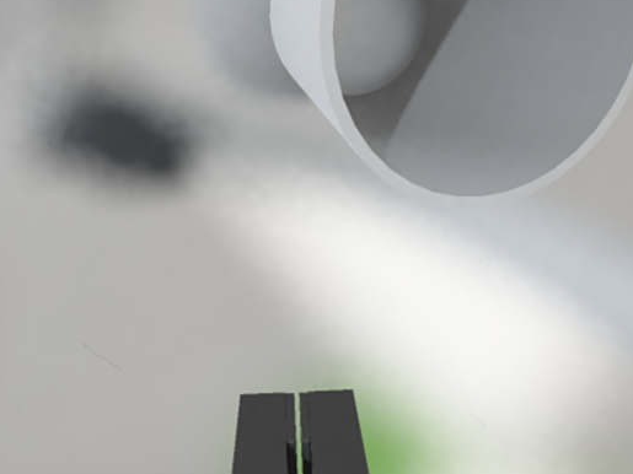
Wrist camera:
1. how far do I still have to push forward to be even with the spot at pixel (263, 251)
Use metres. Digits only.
0.127
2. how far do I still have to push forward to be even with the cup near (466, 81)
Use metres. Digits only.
0.103
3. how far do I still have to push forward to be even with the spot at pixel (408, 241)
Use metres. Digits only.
0.142
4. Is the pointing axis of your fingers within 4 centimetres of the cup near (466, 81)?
No.
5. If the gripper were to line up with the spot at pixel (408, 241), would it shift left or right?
right
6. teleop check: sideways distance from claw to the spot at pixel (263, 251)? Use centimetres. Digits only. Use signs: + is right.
-1.0
